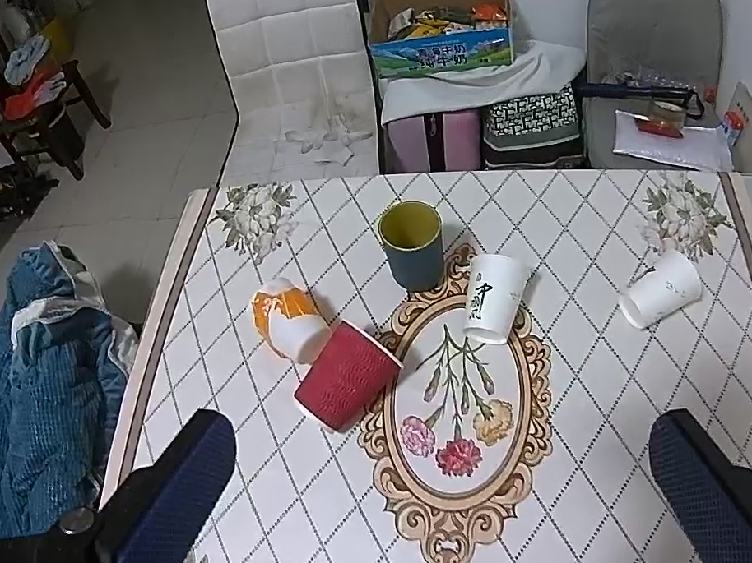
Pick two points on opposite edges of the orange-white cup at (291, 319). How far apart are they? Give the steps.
Physical size ≈ 6.9 cm
Edge pixels: (267, 341), (313, 301)
Apparent size = √((313 − 267)² + (341 − 301)²) = 61 px
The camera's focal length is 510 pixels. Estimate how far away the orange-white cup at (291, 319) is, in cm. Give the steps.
Distance = focal length × physical size / apparent size = 510 × 6.9 / 61 = 57.7 cm
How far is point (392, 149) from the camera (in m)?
1.24
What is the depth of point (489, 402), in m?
0.53
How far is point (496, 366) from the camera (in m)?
0.55
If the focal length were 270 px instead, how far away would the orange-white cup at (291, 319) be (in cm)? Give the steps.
Distance = focal length × physical size / apparent size = 270 × 6.9 / 61 = 30.5 cm
